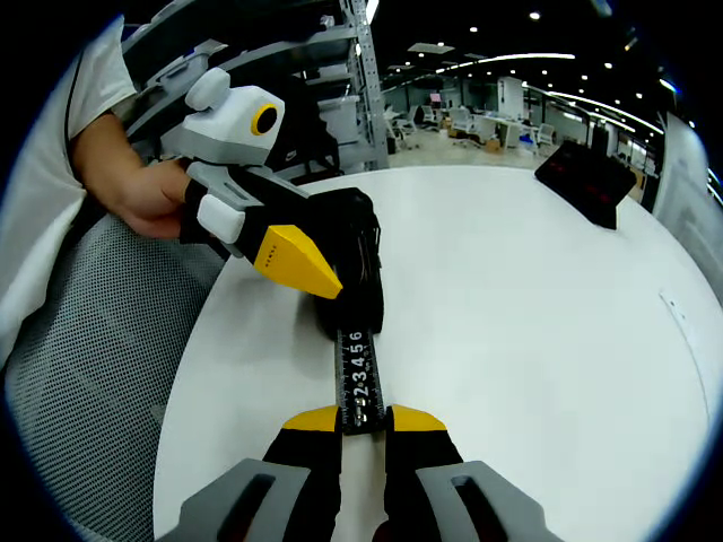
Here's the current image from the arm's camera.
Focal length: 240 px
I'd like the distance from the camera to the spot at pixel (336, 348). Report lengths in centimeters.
16.0 centimeters.

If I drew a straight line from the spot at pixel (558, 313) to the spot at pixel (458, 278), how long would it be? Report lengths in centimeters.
9.9 centimeters.

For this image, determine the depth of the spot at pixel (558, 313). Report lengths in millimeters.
154 millimeters.

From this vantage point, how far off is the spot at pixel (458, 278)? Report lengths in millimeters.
198 millimeters.

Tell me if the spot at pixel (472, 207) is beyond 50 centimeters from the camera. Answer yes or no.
No.

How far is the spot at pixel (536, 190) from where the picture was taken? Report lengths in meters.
0.325 meters.

